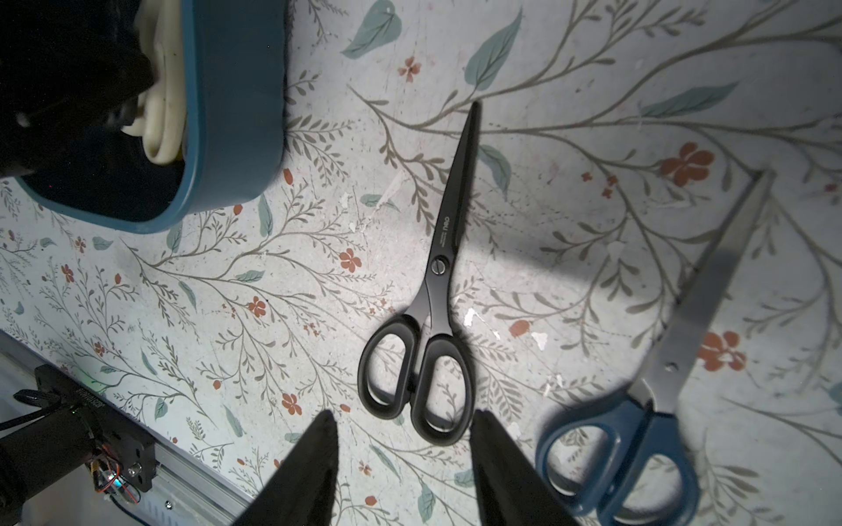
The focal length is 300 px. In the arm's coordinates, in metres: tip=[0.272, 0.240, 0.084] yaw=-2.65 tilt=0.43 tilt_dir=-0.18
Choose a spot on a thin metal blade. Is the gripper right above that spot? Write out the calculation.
Thin metal blade: at (671, 358)
Where the gripper would land: (455, 329)
Offset right in the picture ≈ 0.095 m
Offset up in the picture ≈ 0.004 m
Picture right, in the arm's axes = (cos(yaw), sin(yaw)) = (cos(-2.65), sin(-2.65)) = (-0.882, -0.472)
Picture up, in the arm's axes = (-sin(yaw), cos(yaw)) = (0.472, -0.882)
Move = offset right × picture right + offset up × picture up = 0.095 × (-0.882, -0.472) + 0.004 × (0.472, -0.882) = (-0.082, -0.048) m
New position = tip + move = (0.272, 0.240) + (-0.082, -0.048) = (0.190, 0.192) m
Length of the move = √((-0.082)² + (-0.048)²) = 0.095 m
Lined up (within 0.02 m)? 0.095 ≥ 0.02, so no
